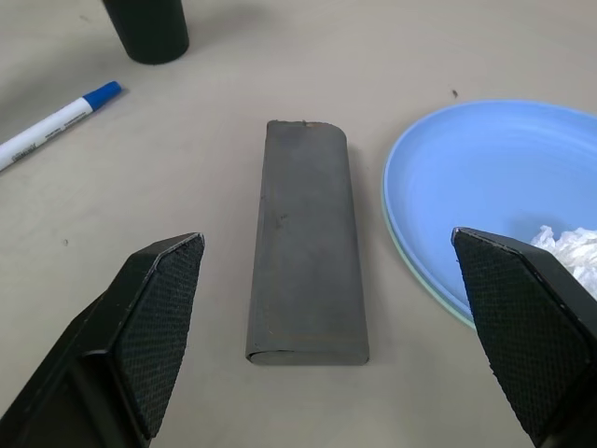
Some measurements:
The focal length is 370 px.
For my lab report, what is the width of the grey case?
5.7 centimetres.
Find the depth of the blue-capped marker.
28.1 centimetres.
What distance is there between the grey case located at column 308, row 307 and the light blue plate located at column 506, row 168?
17.6 centimetres.
Looking at this photo, what's the depth of the light blue plate?
25.7 centimetres.
